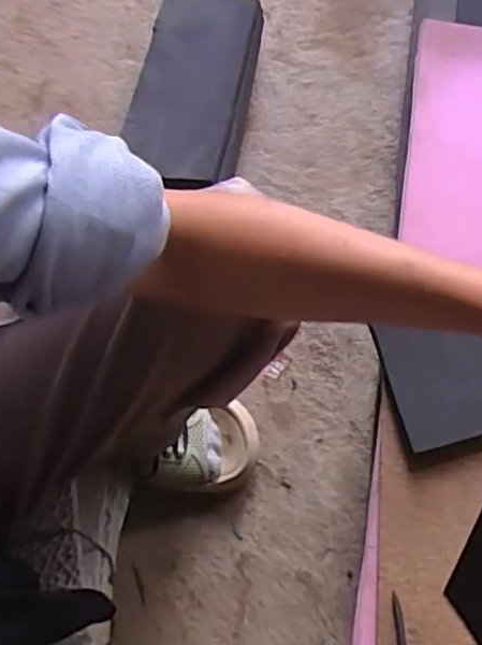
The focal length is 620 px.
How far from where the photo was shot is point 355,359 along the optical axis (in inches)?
27.93

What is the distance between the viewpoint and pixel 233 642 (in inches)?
25.36

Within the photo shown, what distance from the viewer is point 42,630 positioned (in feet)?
1.40

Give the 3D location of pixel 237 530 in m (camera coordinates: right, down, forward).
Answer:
(0.000, 0.214, 0.677)

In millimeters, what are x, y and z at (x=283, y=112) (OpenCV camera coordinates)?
(59, -287, 829)

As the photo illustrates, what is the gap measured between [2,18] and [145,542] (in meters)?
0.78

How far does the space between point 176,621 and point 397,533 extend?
0.24 meters

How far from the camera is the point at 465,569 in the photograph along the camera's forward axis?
1.484 feet

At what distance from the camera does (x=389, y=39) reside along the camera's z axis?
33.27 inches

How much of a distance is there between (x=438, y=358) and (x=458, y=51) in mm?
391

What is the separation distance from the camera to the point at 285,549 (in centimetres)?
66.8

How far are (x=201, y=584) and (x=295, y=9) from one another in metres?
0.77

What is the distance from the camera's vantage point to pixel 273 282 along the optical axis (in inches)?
13.21

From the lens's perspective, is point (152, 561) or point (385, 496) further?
point (152, 561)

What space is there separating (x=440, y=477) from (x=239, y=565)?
0.755 feet

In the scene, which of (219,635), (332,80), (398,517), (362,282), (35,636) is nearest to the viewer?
(362,282)

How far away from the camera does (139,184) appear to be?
0.995ft

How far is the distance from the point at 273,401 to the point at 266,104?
404 millimetres

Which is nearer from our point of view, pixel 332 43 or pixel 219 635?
pixel 219 635

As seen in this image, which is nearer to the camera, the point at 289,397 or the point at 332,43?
the point at 289,397

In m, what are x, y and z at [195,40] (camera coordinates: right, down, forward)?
(-0.057, -0.364, 0.788)

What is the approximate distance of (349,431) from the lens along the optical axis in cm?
68.9

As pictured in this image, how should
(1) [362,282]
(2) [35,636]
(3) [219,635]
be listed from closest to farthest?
(1) [362,282], (2) [35,636], (3) [219,635]
